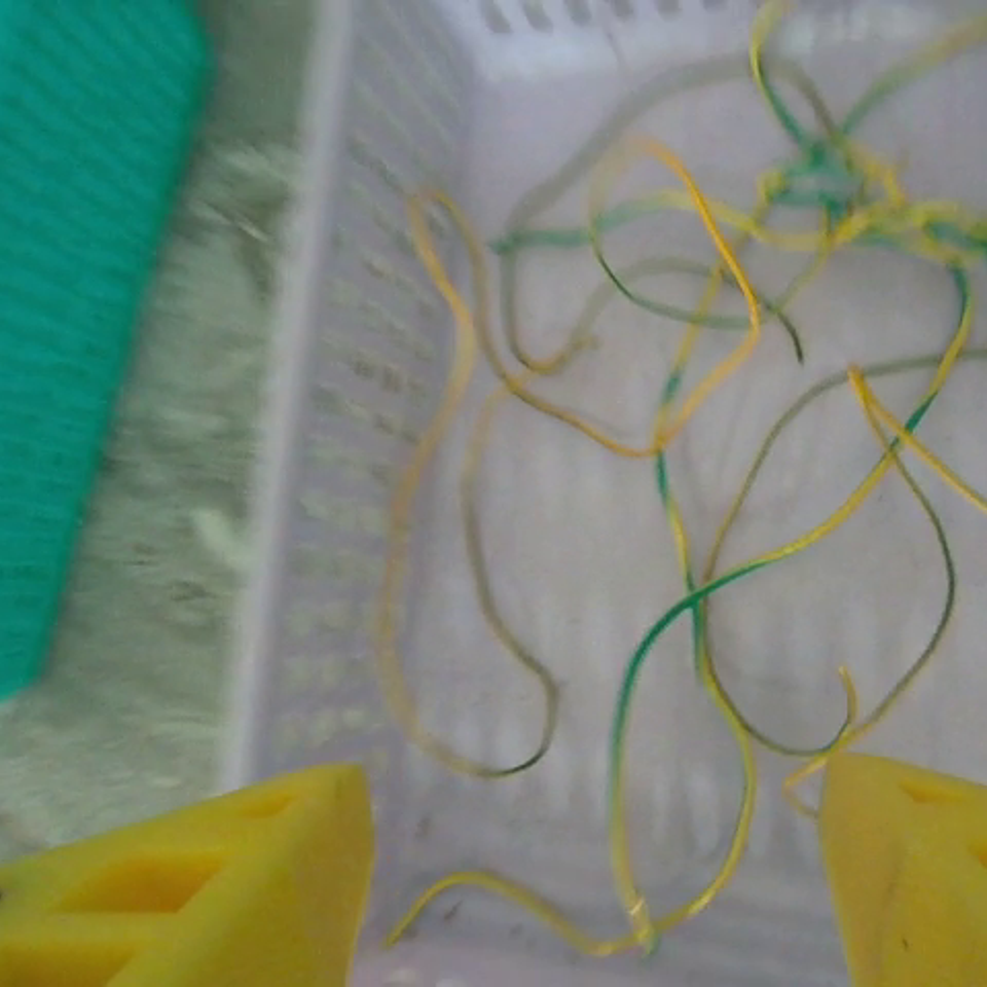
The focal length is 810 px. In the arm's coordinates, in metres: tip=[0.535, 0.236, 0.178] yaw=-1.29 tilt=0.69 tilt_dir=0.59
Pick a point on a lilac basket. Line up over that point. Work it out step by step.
Lilac basket: pixel (338, 412)
Spot straight below the gripper: (721, 714)
Error right in the image ≈ -0.095 m
Error up in the image ≈ 0.086 m
Image right, in the arm's axes = (cos(yaw), sin(yaw)) = (cos(-1.29), sin(-1.29)) = (0.277, -0.961)
Image up, in the arm's axes = (-sin(yaw), cos(yaw)) = (0.961, 0.277)
Move = error right × image right + error up × image up = -0.095 × (0.277, -0.961) + 0.086 × (0.961, 0.277) = (0.056, 0.115) m
Goal = tip + move = (0.535, 0.236) + (0.056, 0.115) = (0.591, 0.351) m
Length of the move = √(0.056² + 0.115²) = 0.128 m
Lined up before moving (within 0.02 m)? 0.128 ≥ 0.02, so no
